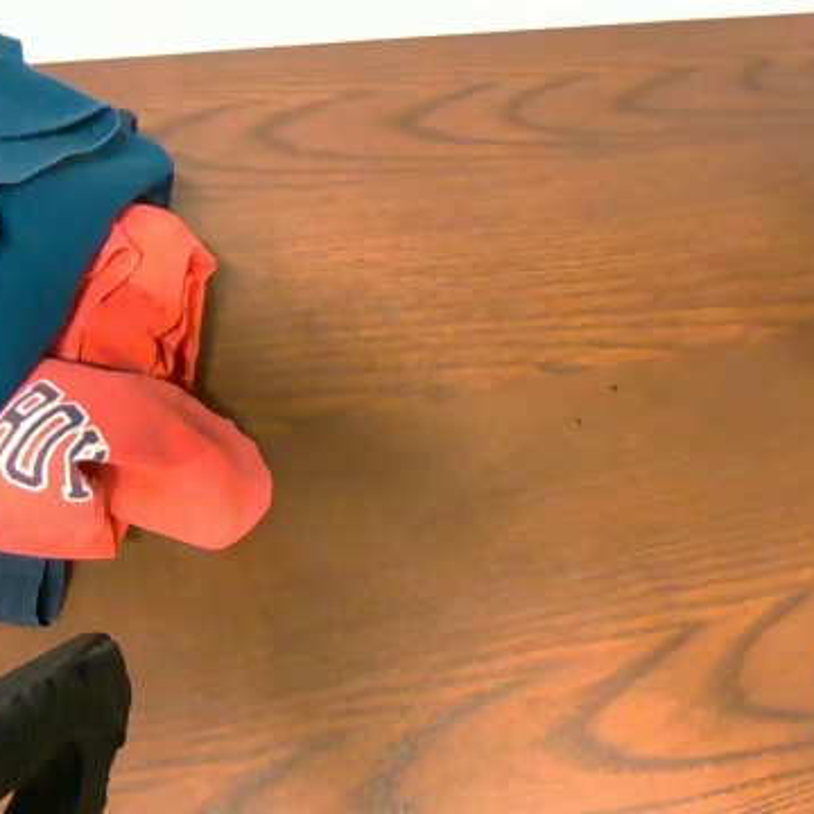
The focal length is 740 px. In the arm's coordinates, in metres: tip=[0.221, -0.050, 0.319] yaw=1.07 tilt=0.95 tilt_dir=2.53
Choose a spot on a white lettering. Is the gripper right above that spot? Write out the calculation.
White lettering: at (35, 430)
Going straight down, the gripper lands at: (375, 763)
Gap right in the image ≈ -0.153 m
Gap up in the image ≈ 0.117 m
Image right, in the arm's axes = (cos(yaw), sin(yaw)) = (cos(1.07), sin(1.07)) = (0.480, 0.877)
Image up, in the arm's axes = (-sin(yaw), cos(yaw)) = (-0.877, 0.480)
Move = gap right · image right + gap up · image up = -0.153 · (0.480, 0.877) + 0.117 · (-0.877, 0.480) = (-0.176, -0.078) m
Goal = tip + move = (0.221, -0.050) + (-0.176, -0.078) = (0.045, -0.128) m
Length of the move = √((-0.176)² + (-0.078)²) = 0.193 m
Lined up (within 0.02 m)? 0.193 ≥ 0.02, so no
